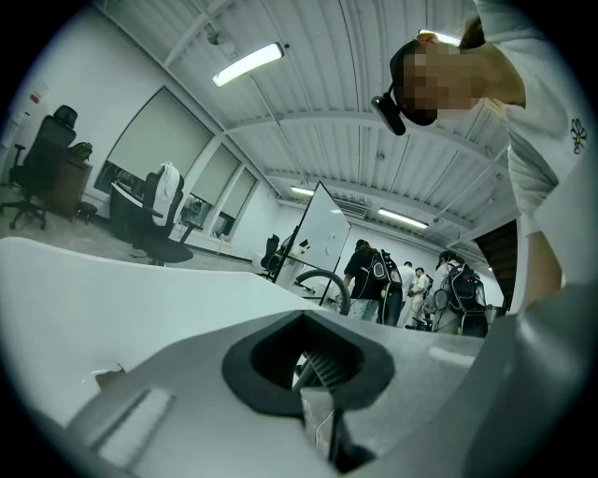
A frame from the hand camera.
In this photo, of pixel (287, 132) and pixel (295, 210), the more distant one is pixel (295, 210).
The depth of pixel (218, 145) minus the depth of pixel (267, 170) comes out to -129 cm.
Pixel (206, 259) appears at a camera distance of 274 cm.
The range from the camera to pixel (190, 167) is 229 cm.
